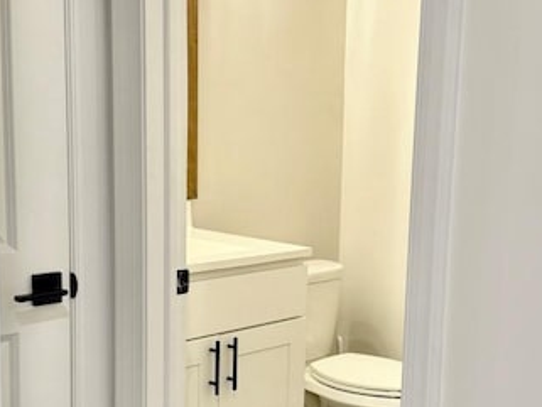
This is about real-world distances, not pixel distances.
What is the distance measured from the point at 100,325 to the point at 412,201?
2.89 feet

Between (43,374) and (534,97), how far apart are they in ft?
3.91

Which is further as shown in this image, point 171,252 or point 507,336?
point 171,252

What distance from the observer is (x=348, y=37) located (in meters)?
2.97

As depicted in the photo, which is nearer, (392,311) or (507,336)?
(507,336)

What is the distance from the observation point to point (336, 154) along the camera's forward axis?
3028 mm

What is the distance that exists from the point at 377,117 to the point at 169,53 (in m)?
1.34

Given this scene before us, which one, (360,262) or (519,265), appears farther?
(360,262)

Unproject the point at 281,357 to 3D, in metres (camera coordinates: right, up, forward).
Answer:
(0.04, -0.46, 2.32)

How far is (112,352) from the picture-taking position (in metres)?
1.85

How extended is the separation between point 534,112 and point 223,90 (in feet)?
5.14

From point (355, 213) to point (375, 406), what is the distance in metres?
0.83

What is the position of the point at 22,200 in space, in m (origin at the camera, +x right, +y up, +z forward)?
(-0.50, 0.01, 1.62)

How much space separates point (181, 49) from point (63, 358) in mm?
734

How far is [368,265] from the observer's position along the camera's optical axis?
2.97 m

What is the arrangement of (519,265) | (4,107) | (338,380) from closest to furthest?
(519,265)
(4,107)
(338,380)

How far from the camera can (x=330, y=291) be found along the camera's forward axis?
2.74 metres

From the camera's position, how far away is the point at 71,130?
169 cm

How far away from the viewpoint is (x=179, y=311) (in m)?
1.88

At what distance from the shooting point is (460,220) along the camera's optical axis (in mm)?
1270

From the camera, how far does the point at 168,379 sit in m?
1.86

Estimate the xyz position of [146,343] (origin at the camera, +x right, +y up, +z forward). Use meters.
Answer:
(-0.28, -0.32, 1.79)

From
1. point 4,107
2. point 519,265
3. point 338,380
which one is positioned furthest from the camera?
point 338,380
